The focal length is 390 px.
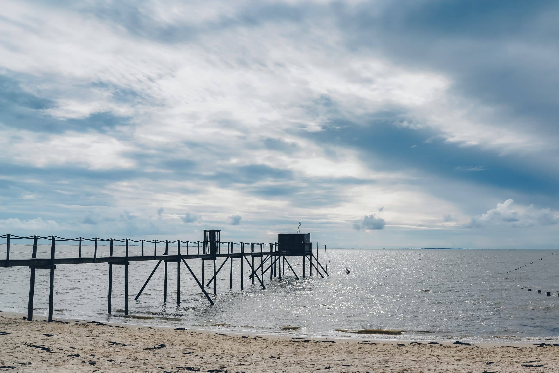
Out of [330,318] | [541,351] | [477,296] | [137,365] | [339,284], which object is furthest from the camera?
[339,284]

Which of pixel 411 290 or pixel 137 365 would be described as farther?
pixel 411 290

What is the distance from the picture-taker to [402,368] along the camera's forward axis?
42.0 feet

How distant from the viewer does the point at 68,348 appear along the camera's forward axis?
13320mm

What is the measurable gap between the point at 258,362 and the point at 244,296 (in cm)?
2372

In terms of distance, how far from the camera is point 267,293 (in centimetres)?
3966

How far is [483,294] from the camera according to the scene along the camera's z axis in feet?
138

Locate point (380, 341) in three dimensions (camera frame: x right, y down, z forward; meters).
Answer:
(4.84, 7.41, 18.72)

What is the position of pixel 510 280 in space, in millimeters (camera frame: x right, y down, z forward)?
(36085, 14707, 61156)

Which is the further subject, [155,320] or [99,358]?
[155,320]

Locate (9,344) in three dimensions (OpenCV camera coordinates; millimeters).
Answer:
(-8868, 5194, 12875)

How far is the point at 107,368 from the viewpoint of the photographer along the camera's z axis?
1160 cm

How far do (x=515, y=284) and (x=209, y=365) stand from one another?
55.0m

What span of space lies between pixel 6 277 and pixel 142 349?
190 ft

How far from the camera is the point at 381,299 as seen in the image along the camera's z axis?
36906 millimetres

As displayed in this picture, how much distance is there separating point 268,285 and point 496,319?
88.9 ft

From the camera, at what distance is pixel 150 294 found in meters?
37.8

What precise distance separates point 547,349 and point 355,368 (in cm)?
1028

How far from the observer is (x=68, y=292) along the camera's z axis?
3872cm

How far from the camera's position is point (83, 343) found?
1426 cm

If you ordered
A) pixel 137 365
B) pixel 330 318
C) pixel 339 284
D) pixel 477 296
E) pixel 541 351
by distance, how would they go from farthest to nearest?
pixel 339 284 > pixel 477 296 > pixel 330 318 > pixel 541 351 > pixel 137 365

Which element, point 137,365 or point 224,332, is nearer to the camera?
point 137,365

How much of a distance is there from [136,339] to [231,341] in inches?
153
